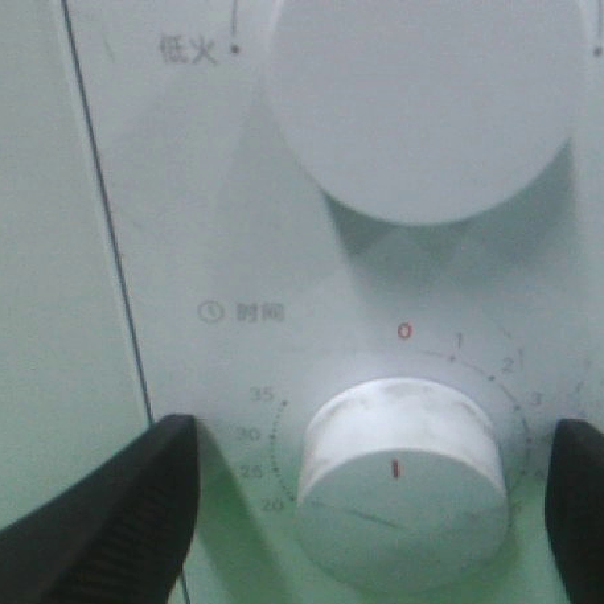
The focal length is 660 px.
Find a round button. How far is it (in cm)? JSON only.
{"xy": [422, 109], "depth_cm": 7.7}
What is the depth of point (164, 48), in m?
0.09
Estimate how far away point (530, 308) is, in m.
0.11
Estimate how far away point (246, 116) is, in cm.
9.4
